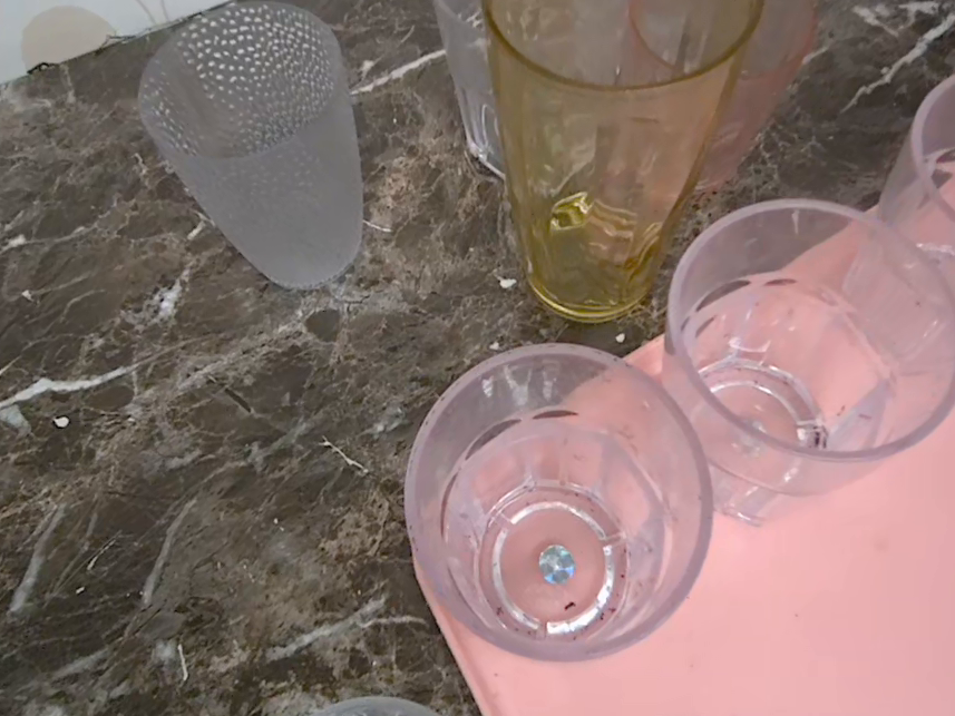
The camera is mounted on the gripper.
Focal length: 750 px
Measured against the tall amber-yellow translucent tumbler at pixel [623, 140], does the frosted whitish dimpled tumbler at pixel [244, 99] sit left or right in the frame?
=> Left
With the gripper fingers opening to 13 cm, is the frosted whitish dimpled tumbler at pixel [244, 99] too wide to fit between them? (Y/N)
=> N
